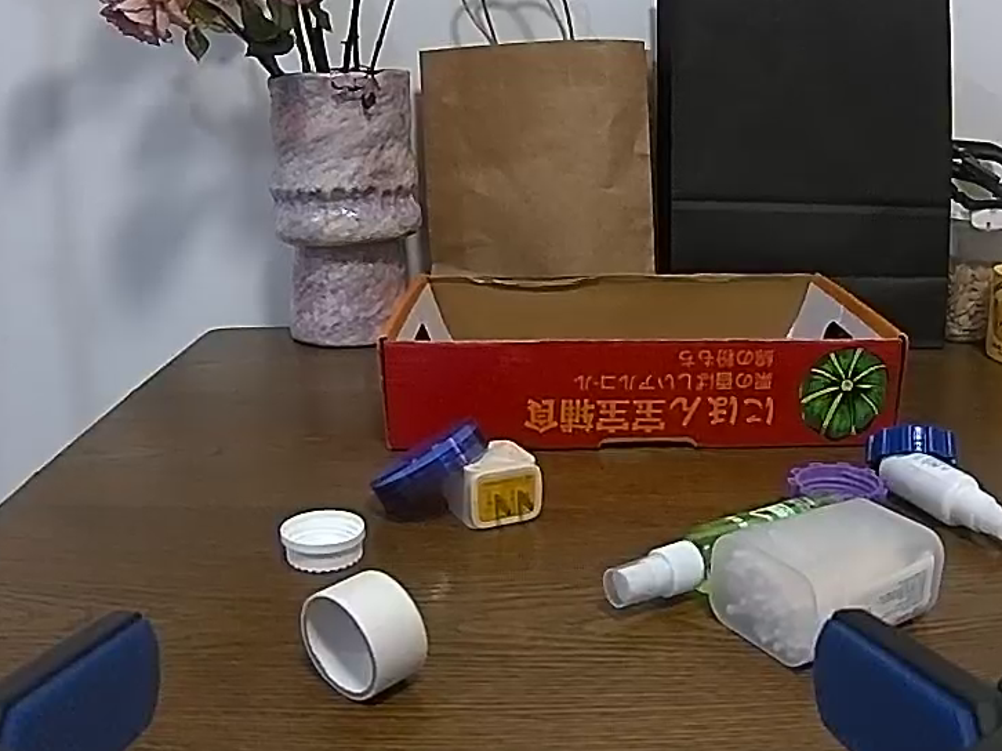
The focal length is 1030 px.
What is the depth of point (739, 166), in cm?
84.6
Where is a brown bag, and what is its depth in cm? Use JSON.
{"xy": [530, 131], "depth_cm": 89.8}
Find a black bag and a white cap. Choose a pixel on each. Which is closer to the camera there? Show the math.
Black bag: at (806, 126), depth ≈ 83.4 cm
White cap: at (668, 568), depth ≈ 43.1 cm
Depths: 43.1 < 83.4
Closer to the camera: white cap
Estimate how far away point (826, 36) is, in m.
0.816
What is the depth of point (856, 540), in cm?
40.4
